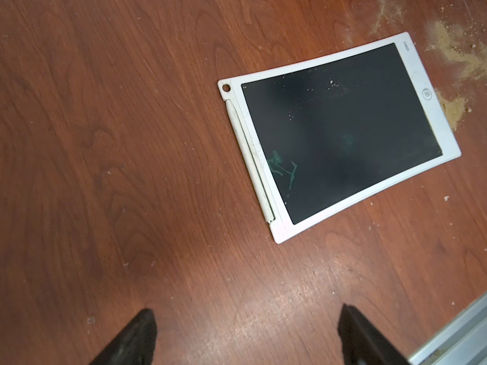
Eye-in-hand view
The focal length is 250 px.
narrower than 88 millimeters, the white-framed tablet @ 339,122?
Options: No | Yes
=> No
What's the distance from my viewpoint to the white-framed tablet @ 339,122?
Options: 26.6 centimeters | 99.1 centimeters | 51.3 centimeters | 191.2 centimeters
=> 26.6 centimeters
